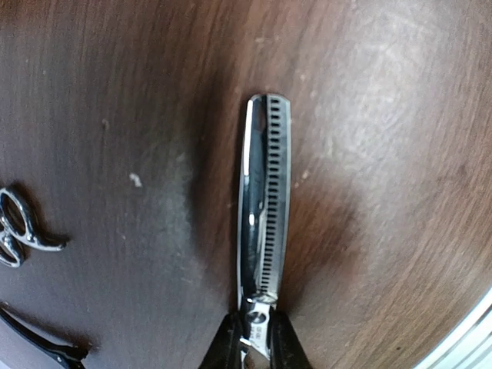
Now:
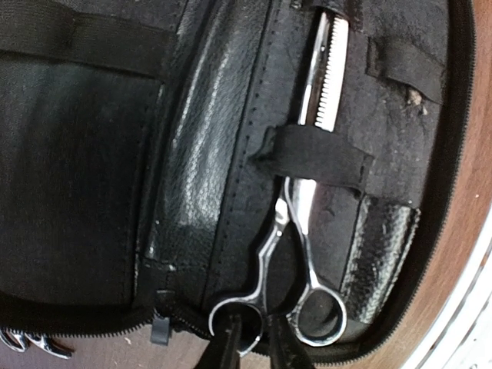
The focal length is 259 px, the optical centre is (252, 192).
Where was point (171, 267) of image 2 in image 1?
out of view
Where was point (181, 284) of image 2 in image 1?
out of view
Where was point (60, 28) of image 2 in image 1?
moved
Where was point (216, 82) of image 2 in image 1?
out of view
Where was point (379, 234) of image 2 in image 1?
out of view
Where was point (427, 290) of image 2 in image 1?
out of view
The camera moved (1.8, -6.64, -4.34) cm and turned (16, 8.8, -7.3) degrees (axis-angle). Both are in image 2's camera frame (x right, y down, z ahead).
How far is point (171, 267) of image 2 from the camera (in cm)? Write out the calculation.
Match in image 1: out of view, so can't triangulate
Estimated depth ≈ 9.4 cm
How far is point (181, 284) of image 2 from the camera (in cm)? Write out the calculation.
Match in image 1: out of view, so can't triangulate
Estimated depth ≈ 9.7 cm
